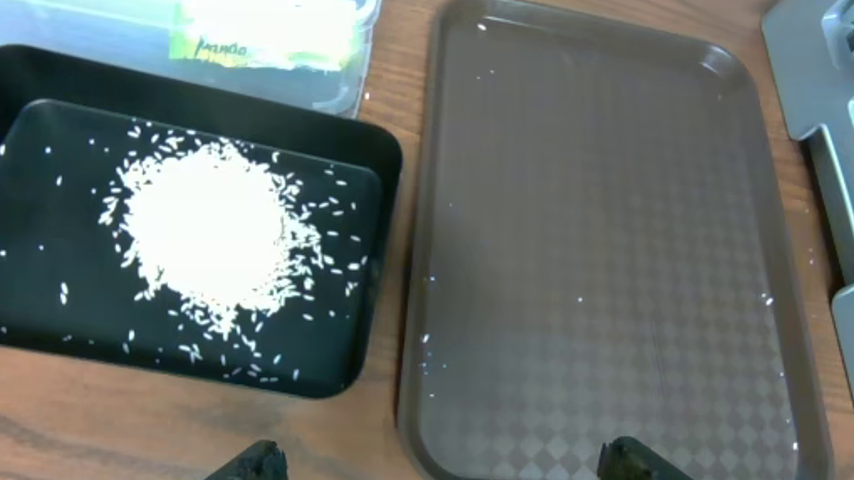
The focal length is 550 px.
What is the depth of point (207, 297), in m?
0.341
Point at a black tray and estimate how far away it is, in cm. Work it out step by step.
Location: (5, 239)
Opposite edges: (114, 361), (168, 80)
Size in the image = sqrt((168 - 114)^2 + (361 - 80)^2) = 286 px
Real size: about 18.4 cm
Distance from the camera = focal length * real size / size in the image = 550 * 18.4 / 286 = 35.4 cm
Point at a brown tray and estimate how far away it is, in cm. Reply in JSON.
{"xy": [606, 321], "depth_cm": 39.0}
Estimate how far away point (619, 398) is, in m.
0.371
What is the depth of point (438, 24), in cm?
45.2
